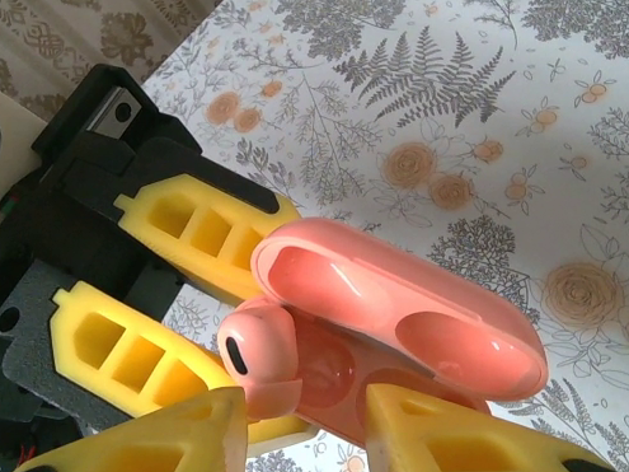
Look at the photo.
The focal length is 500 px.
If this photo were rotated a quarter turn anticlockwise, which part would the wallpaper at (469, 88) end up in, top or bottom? Top.
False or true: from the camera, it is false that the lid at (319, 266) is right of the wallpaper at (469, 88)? True.
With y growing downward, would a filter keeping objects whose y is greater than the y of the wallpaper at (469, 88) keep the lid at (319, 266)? Yes.
